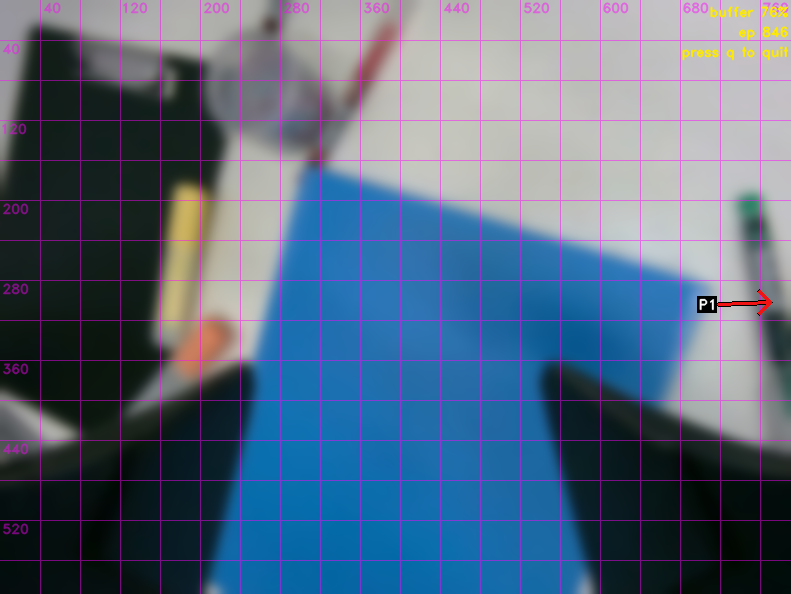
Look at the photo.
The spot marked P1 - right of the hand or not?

yes

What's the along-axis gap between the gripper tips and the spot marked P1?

approximately 74 millimetres

